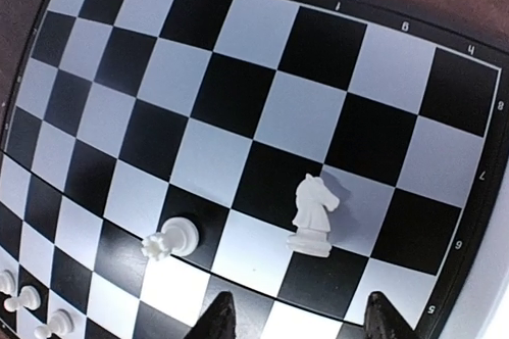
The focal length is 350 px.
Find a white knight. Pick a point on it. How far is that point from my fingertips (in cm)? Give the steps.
Where the fingertips would meet: pixel (300, 310), depth ~ 9.2 cm
White knight: pixel (314, 210), depth ~ 13.6 cm
Ahead = object depth - fingertip depth = 13.6 - 9.2 = 4.4 cm
Right of the fingertips ~ 0.6 cm
Down from the fingertips ~ -2.0 cm
Straight-line distance = sqrt(ahead**2 + right**2 + down**2) = sqrt(4.4**2 + 0.6**2 + (-2.0)**2) = 4.9 cm
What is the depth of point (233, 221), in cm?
14.5
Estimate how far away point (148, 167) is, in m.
0.15
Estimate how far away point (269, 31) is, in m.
0.15
